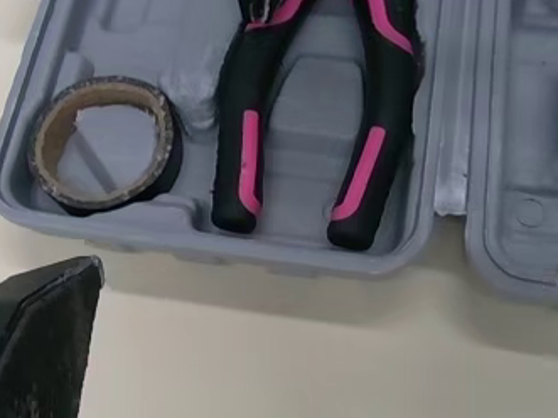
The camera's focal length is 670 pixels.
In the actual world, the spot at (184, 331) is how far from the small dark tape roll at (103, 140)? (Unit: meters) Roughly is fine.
0.06 m.

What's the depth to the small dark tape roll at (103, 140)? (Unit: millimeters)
192 mm.

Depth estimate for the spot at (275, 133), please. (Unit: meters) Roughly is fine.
0.19 m.

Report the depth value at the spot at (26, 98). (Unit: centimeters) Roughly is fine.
19 cm.

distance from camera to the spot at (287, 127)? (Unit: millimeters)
191 mm.

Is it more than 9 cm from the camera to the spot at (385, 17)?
Yes.

